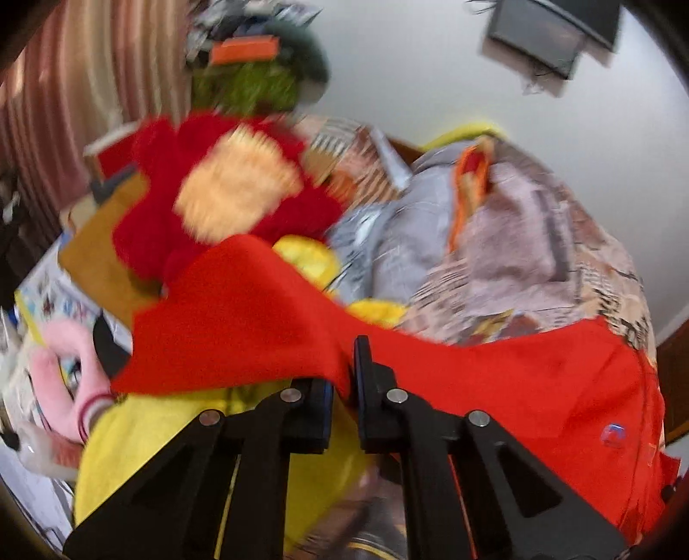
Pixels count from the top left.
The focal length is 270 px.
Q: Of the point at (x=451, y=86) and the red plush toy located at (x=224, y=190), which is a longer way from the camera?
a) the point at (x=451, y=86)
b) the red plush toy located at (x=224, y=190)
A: a
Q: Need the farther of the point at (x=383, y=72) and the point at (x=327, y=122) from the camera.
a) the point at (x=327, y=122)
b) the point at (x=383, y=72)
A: b
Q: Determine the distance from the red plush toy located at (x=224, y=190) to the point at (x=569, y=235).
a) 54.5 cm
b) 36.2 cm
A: a
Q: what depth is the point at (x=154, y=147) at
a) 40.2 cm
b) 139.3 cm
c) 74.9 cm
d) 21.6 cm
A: d
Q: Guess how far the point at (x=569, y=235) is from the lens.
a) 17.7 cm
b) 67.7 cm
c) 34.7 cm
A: c
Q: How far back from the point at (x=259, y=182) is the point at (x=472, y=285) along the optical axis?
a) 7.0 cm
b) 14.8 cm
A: a
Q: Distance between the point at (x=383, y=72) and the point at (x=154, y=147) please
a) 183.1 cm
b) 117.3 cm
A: b
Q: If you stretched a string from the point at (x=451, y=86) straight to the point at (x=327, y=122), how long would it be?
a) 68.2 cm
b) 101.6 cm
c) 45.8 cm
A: a
